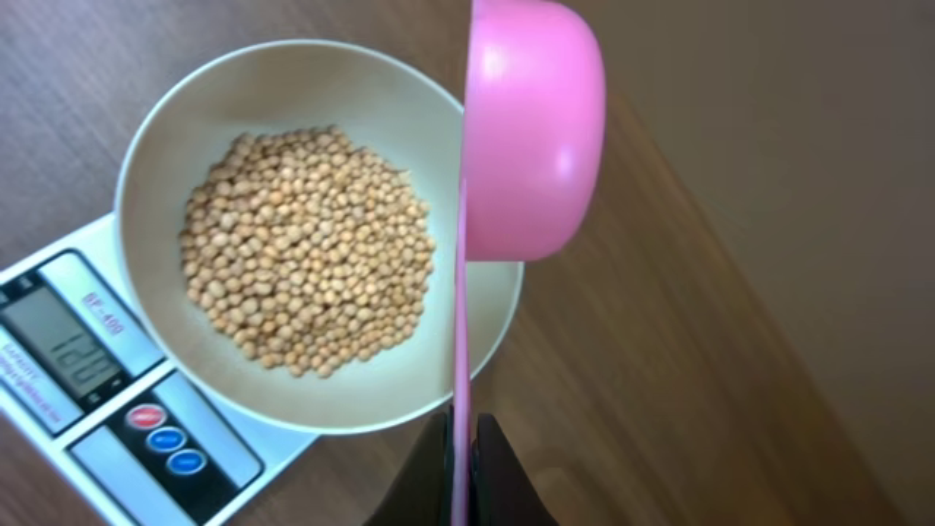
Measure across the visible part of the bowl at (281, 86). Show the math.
Real size ~ 15.8 cm
Opposite edges: (279, 424), (293, 41)
Apparent size = sqrt((293 - 279)**2 + (424 - 41)**2) = 383 px
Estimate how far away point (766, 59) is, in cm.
35.9
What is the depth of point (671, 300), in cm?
42.9
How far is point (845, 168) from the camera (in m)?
0.366
